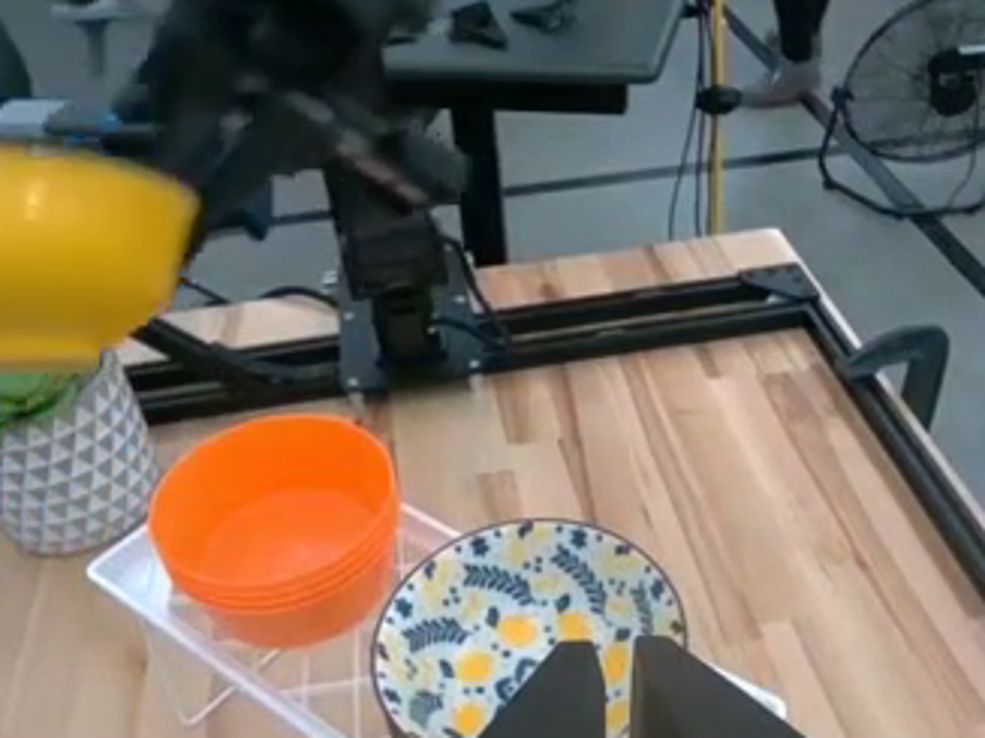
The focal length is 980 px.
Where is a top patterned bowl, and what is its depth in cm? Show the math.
Pixel: (528, 585)
Endpoints: (374, 650), (686, 628)
Apparent size = √((686 − 374)² + (650 − 628)²) = 313 px
Real size ≈ 12.7 cm
Distance from the camera = focal length × real size / apparent size = 980 × 12.7 / 313 = 39.8 cm
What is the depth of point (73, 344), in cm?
33.8
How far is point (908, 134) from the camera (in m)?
2.694
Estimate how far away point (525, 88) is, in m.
1.033
